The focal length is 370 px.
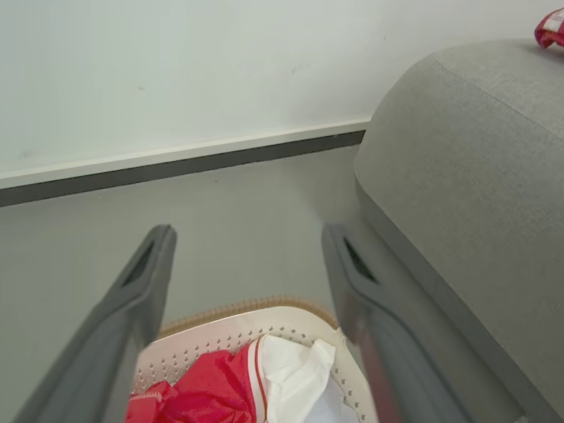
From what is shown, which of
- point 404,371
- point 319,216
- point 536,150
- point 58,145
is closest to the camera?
point 404,371

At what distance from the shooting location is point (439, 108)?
0.490 meters

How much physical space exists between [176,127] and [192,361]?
1.411 ft

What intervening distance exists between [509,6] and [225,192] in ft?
2.488

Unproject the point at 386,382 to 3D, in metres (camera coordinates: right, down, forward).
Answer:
(0.019, 0.030, 0.067)

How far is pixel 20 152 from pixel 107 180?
152 mm

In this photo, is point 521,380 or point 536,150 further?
point 521,380

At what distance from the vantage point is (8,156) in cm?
54.9

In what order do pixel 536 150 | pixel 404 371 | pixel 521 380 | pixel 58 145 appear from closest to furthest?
pixel 404 371, pixel 536 150, pixel 521 380, pixel 58 145

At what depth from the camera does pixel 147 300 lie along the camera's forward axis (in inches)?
3.11

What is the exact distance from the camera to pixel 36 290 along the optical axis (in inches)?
19.92

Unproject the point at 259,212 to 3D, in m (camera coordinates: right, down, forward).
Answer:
(-0.043, 0.001, 0.707)

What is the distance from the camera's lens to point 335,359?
1.336ft

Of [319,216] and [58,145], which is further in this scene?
[319,216]

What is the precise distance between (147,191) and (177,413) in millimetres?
443

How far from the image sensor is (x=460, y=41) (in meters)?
0.850

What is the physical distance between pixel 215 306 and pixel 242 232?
0.160 metres

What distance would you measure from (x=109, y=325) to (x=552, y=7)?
3.898ft

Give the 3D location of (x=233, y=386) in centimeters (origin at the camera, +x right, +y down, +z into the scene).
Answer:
(-5.1, 18.7, 38.8)

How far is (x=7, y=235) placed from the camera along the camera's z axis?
56.0 cm

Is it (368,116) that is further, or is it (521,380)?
(368,116)

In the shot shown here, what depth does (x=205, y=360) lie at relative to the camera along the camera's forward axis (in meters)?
0.398

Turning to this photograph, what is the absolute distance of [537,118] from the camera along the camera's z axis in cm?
42.0
